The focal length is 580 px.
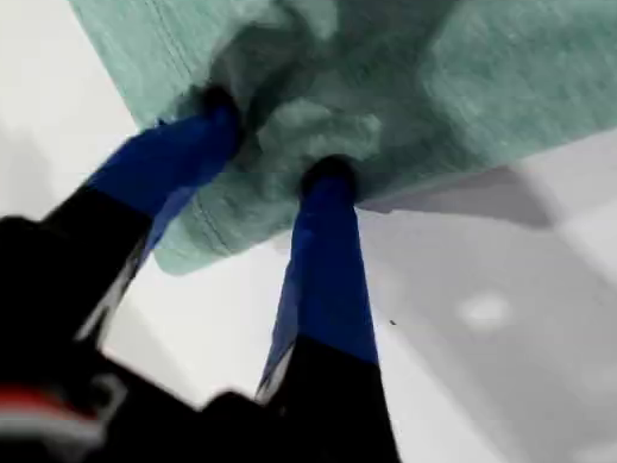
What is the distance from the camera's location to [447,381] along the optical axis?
0.17m

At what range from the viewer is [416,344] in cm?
16.5

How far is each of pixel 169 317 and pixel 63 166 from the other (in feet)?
0.22

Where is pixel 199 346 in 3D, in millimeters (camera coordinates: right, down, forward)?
(-40, 42, 216)

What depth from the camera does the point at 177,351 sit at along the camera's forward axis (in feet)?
0.73

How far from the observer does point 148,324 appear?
226 millimetres

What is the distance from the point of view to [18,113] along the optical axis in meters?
0.21

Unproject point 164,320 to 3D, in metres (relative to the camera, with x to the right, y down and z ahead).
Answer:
(-0.054, 0.033, 0.220)

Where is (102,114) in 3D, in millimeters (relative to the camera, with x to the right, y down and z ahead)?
(-67, -38, 189)

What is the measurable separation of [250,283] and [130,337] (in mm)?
77

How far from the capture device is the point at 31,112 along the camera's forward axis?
0.677 ft

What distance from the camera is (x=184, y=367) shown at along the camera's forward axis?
226 millimetres

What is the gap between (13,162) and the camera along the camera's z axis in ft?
0.74

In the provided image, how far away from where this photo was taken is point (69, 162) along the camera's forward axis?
0.682 ft
